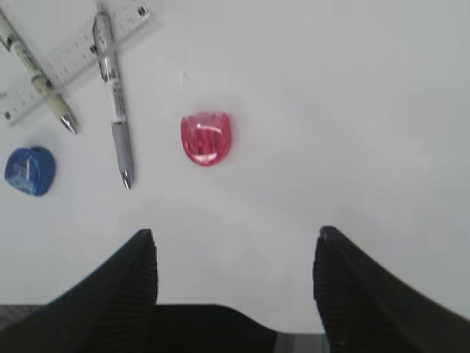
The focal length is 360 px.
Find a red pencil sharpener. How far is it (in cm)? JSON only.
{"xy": [206, 137], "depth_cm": 27.4}
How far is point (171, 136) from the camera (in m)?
0.296
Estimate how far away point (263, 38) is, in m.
0.269
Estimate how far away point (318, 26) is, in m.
0.259
